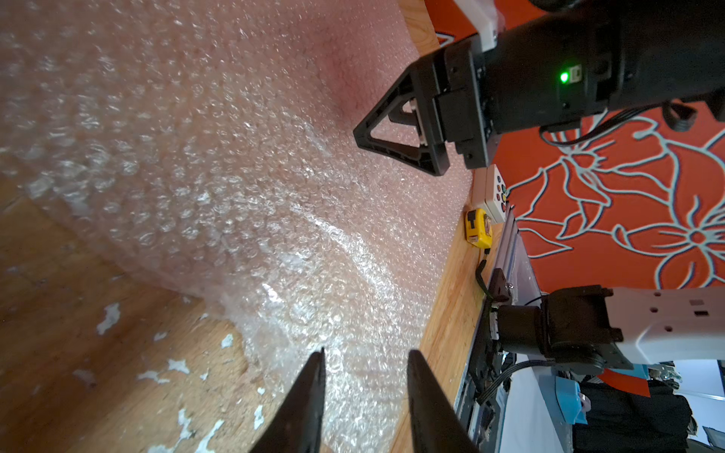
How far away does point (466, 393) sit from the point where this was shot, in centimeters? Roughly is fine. The camera is 31 centimeters from point (466, 393).
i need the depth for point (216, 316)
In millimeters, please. 133 millimeters.
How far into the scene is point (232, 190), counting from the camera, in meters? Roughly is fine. 0.15 meters, roughly.
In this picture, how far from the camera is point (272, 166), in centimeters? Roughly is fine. Estimated at 17 centimeters.
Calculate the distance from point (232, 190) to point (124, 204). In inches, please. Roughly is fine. About 2 inches.
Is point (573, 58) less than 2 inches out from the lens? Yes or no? No.
